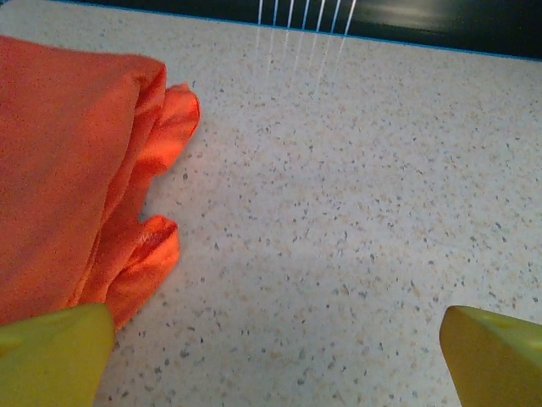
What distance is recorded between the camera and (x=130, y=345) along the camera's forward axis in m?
0.146

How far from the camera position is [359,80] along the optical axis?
323 mm

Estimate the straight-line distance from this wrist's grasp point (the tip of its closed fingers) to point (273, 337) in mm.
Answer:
69

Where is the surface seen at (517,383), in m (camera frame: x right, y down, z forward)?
(0.050, 0.036, 0.066)

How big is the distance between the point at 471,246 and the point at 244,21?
352 mm

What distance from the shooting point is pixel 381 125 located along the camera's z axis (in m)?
0.277

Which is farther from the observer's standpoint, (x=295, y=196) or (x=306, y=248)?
(x=295, y=196)

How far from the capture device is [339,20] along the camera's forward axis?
40.4 centimetres

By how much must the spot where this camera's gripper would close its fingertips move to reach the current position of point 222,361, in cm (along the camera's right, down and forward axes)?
(-2.3, 3.6, 5.3)

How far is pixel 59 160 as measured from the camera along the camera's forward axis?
134 mm

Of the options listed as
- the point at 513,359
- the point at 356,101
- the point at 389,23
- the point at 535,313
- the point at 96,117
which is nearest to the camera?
the point at 513,359

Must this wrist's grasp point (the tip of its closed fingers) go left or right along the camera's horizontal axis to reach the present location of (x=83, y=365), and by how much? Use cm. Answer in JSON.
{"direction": "left", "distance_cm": 4.8}

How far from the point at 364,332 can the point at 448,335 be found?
0.253 feet

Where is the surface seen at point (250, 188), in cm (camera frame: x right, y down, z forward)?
(-1.3, -0.9, 21.4)

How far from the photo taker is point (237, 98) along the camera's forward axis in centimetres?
27.7

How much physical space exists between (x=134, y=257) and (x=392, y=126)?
0.227 metres

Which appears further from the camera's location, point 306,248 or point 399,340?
point 306,248

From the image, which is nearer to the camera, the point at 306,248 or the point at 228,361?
the point at 228,361

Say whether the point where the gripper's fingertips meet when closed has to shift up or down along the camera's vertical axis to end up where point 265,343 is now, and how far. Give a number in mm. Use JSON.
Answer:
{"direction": "down", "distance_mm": 31}

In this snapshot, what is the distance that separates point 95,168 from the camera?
0.137 m

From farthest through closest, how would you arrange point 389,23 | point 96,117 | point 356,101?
point 389,23 > point 356,101 > point 96,117

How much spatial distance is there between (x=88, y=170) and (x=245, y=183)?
0.328ft

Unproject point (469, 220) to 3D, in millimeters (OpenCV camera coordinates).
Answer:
(133, 12, 218)

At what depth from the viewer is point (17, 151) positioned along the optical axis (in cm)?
14.2

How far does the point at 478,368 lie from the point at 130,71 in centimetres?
17.8

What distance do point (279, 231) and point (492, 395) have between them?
132 mm

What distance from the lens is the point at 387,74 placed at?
1.108 ft
